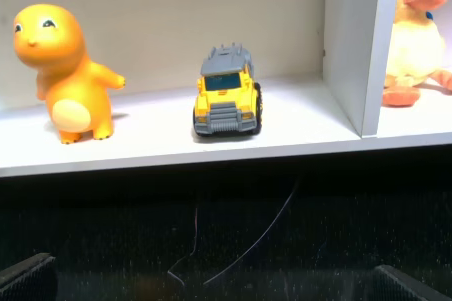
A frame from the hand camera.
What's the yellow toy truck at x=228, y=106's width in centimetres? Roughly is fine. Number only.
6
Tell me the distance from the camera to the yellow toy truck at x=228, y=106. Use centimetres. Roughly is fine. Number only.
28
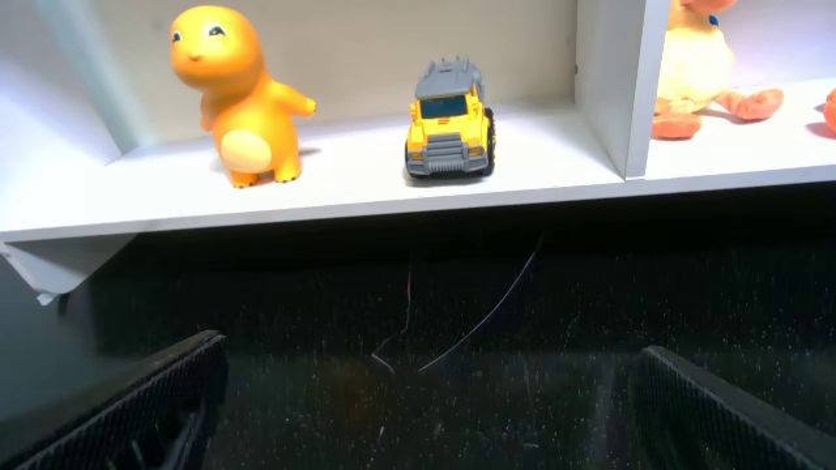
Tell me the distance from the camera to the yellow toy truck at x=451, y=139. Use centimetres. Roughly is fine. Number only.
28
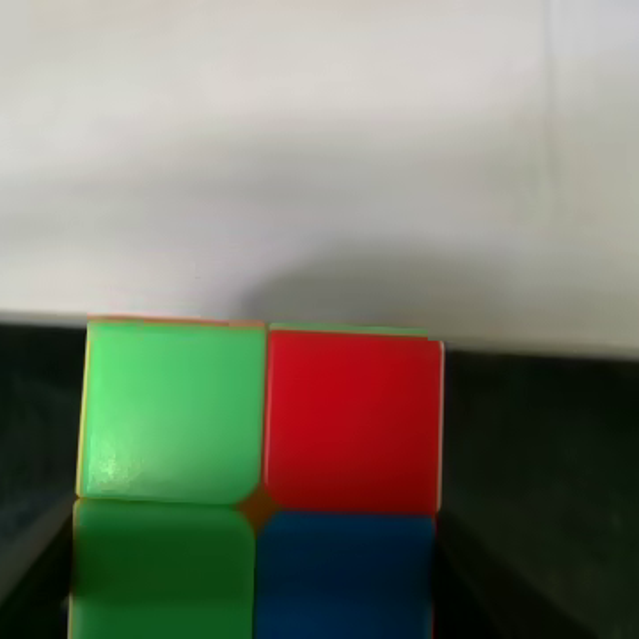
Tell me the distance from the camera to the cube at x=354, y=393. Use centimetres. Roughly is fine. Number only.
8
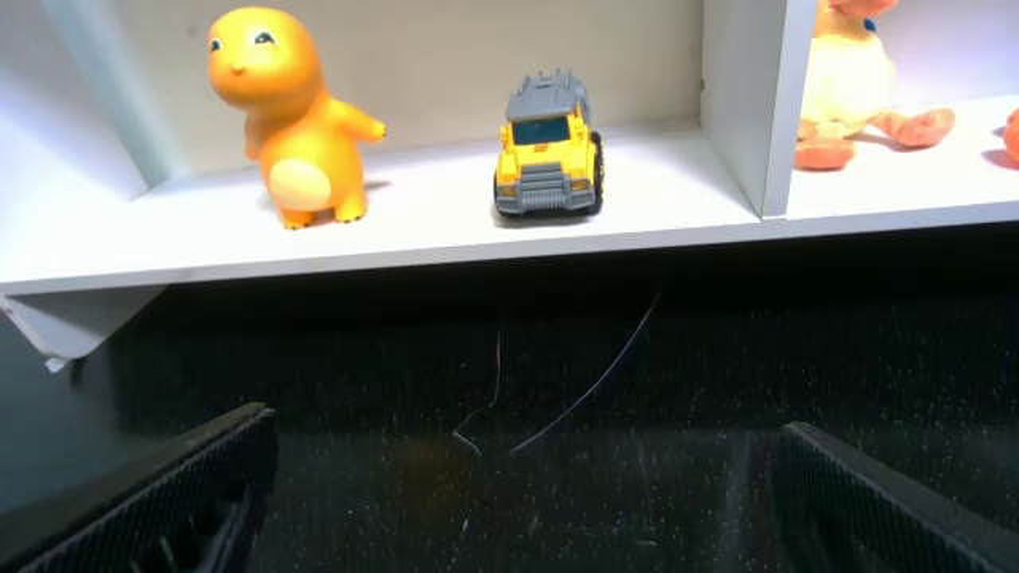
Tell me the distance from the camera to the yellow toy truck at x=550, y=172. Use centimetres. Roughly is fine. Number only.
28
